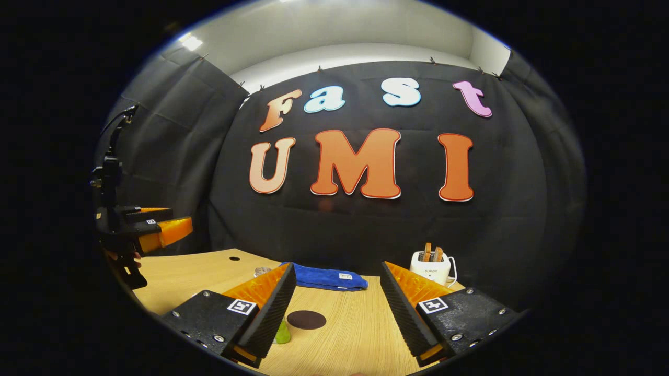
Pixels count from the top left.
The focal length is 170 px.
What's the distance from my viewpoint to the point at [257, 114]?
89.9 cm
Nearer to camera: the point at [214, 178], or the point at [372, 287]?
the point at [372, 287]
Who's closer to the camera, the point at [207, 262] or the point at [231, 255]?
the point at [207, 262]
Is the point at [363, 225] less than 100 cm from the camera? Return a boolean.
true
